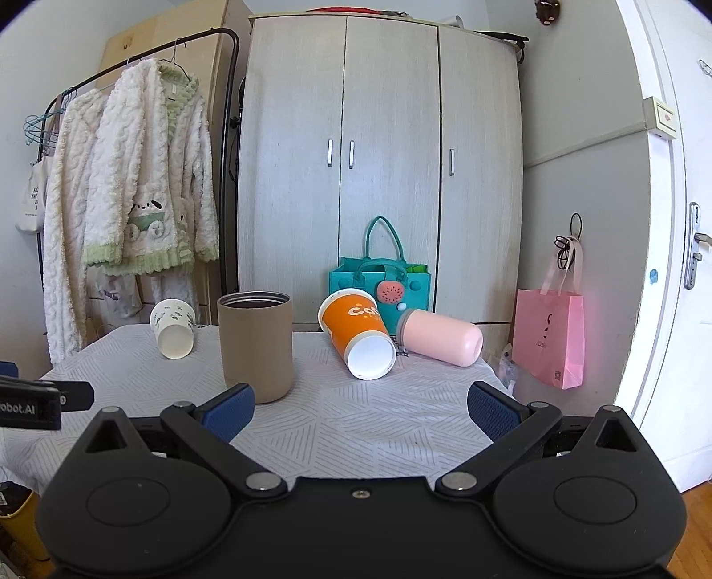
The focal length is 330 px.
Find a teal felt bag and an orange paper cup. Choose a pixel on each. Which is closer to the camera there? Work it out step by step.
Teal felt bag: at (364, 274), depth ≈ 94.7 cm
Orange paper cup: at (349, 316), depth ≈ 42.3 cm
Comparison: 42.3 < 94.7
Closer: orange paper cup
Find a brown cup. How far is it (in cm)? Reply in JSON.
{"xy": [253, 320], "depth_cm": 29.1}
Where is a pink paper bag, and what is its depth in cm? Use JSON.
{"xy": [547, 344], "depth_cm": 87.5}
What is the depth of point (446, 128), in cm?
104.4
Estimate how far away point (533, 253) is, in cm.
112.8
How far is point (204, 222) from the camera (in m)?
0.987
